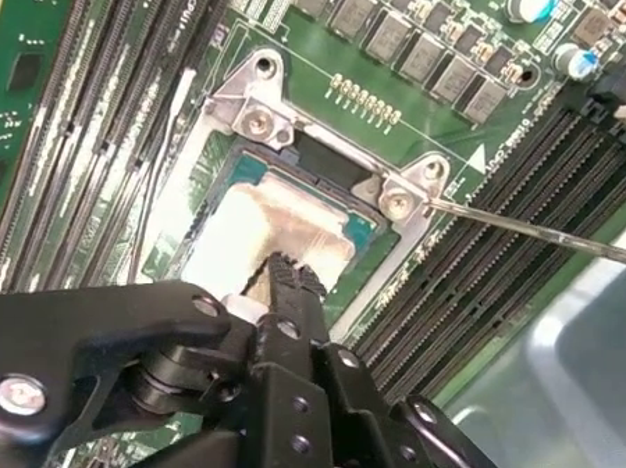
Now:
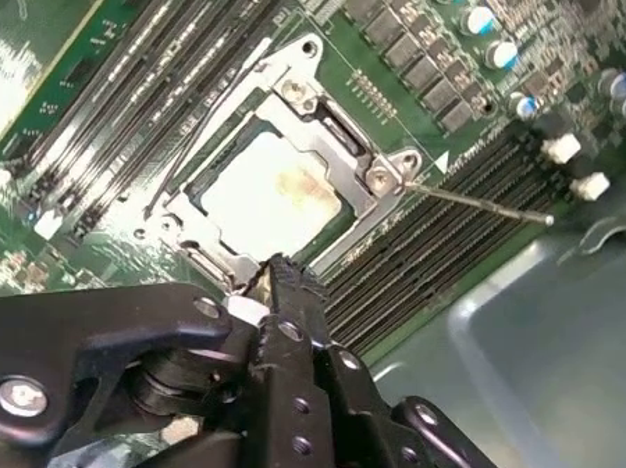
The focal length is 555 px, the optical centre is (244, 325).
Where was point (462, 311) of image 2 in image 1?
[544, 332]
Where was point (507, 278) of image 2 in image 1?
[598, 280]
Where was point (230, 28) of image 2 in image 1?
[160, 69]
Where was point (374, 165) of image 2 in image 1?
[387, 188]
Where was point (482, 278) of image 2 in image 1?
[564, 285]
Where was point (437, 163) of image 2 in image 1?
[471, 162]
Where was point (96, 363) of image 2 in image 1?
on the gripper
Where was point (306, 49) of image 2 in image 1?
[262, 68]
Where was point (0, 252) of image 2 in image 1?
out of view
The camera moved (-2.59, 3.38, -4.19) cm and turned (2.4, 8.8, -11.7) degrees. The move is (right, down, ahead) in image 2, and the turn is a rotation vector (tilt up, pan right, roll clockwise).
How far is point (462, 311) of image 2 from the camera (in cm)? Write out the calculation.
Same point in image 1: (544, 332)
Lens distortion: small
With the camera's turn undone = (544, 332) rotated by (-2.4, -8.8, 11.7) degrees = (434, 403)
Shift in y = 403 - 311 = 92 px
Pixels from centre = 403 - 325 = 78 px
Depth = (focal length * move down - pixels from centre * move ahead) / shift = (555 * 3.38 - 78 * (-4.19)) / 92 = (1875.9 - (-326.82)) / 92 = 2202.72 / 92 = 23.9 cm
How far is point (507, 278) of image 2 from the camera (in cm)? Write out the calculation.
Same point in image 1: (598, 280)
Lens distortion: small
With the camera's turn undone = (598, 280) rotated by (-2.4, -8.8, 11.7) degrees = (488, 365)
Shift in y = 365 - 278 = 87 px
Pixels from centre = 365 - 325 = 40 px
Depth = (focal length * move down - pixels from centre * move ahead) / shift = (555 * 3.38 - 40 * (-4.19)) / 87 = (1875.9 - (-167.6)) / 87 = 2043.5 / 87 = 23.5 cm
